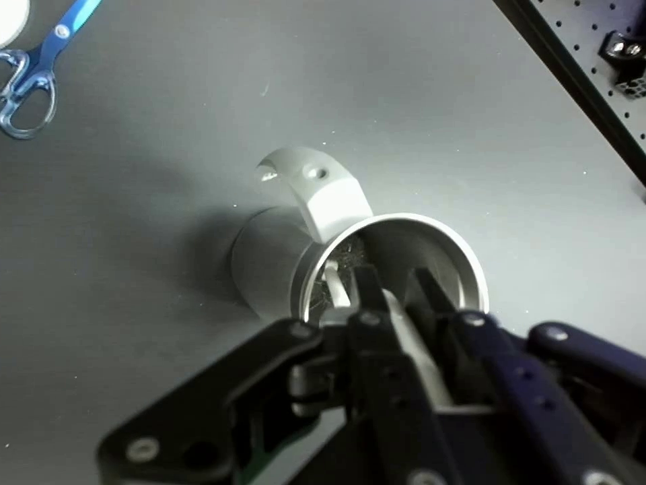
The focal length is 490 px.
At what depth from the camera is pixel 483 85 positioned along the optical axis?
18.80 inches

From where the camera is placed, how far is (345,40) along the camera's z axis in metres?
0.437

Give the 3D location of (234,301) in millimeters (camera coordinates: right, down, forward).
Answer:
(-77, 51, 425)

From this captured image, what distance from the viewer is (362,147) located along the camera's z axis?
0.447 m

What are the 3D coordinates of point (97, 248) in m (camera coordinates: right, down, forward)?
(-0.181, 0.005, 0.391)

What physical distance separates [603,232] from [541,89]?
0.533ft

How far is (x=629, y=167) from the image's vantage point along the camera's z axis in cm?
56.0

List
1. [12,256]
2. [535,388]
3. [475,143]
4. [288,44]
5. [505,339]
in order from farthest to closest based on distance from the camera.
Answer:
[475,143], [288,44], [12,256], [505,339], [535,388]

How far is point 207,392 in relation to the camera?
96 mm

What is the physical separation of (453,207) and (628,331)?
250 millimetres

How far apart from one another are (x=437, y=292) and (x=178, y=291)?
306mm

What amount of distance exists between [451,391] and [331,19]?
38.6cm

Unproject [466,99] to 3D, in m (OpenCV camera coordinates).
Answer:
(0.136, -0.135, 0.474)

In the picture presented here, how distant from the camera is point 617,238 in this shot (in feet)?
1.745

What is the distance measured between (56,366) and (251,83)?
0.922 ft

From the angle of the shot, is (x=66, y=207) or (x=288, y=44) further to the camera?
(x=288, y=44)

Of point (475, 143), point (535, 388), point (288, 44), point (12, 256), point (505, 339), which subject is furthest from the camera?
point (475, 143)

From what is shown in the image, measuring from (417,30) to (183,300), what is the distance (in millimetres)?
320

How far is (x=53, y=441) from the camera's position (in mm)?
391

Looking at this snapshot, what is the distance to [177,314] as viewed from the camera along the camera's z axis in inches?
16.22

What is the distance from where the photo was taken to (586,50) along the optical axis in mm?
505

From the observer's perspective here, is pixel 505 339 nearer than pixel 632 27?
Yes

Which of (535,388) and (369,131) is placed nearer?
(535,388)
